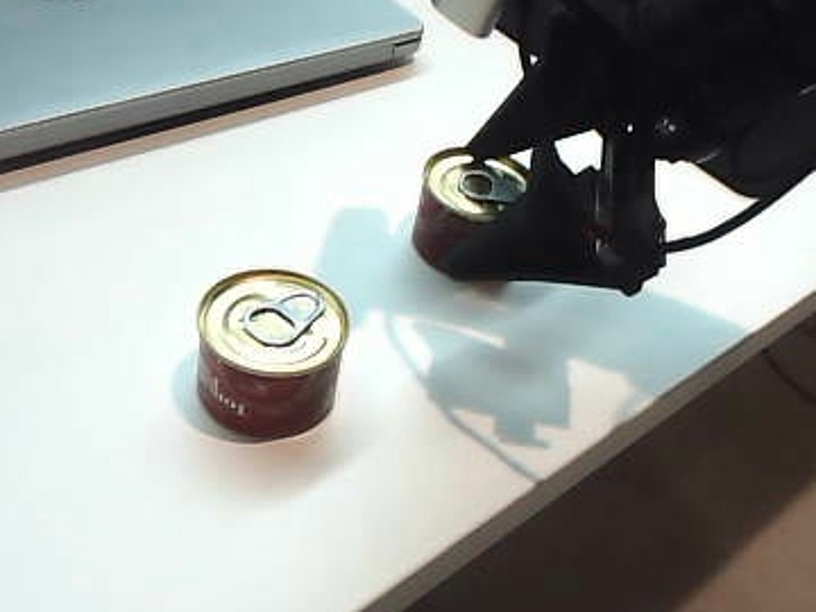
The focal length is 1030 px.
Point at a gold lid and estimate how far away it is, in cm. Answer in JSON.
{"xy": [273, 320], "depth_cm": 37.2}
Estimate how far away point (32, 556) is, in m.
0.327
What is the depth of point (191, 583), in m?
0.333
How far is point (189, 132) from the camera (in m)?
0.503
